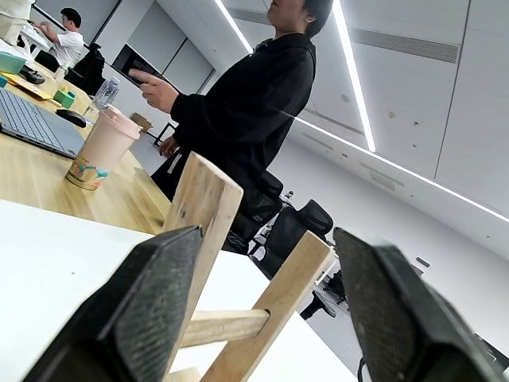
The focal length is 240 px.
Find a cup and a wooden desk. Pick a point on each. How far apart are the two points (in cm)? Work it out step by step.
Cup: at (99, 151), depth ≈ 54.1 cm
Wooden desk: at (47, 170), depth ≈ 51.6 cm
Offset in the image plane ≈ 10.6 cm
Depth offset = 54.1 - 51.6 = 2.5 cm
Total distance = sqrt(offset in the image plane^2 + depth offset^2) = sqrt(10.6^2 + 2.5^2) = 10.9 cm
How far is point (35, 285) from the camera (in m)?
0.272
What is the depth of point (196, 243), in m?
0.094
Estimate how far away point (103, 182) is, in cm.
64.1
